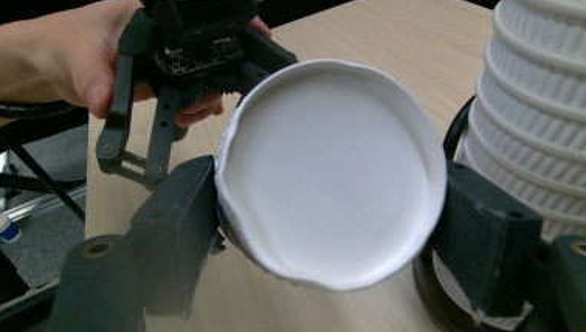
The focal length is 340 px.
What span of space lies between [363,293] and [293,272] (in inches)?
6.89

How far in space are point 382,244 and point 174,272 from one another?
50 millimetres

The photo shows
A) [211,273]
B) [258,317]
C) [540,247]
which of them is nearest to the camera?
[540,247]

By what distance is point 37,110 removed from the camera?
0.225 metres

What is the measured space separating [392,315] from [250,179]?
18.5cm

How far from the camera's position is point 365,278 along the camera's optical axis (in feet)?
0.273

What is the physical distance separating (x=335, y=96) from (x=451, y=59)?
0.405 meters

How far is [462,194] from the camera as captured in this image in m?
0.083

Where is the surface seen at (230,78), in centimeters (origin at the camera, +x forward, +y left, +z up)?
(18.4, 3.5, 4.9)

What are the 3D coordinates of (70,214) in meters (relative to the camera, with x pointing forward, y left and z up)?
(1.245, 0.837, -0.184)

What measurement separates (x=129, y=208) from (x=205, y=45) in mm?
216

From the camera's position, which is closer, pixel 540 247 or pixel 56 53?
pixel 540 247

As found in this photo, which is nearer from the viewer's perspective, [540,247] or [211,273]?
[540,247]

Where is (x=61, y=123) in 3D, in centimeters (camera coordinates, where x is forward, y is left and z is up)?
(145.8, 102.8, 18.9)

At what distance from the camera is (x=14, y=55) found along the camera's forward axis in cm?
20.4

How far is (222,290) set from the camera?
25.2cm

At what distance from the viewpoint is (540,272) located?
68 millimetres

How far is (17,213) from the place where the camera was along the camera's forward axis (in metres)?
1.271

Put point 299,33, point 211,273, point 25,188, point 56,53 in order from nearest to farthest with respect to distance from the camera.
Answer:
point 56,53, point 211,273, point 299,33, point 25,188

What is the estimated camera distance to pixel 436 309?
0.215m

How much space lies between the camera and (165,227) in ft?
0.220

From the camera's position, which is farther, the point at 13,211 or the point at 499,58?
the point at 13,211

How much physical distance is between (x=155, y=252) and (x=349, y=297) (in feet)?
0.641
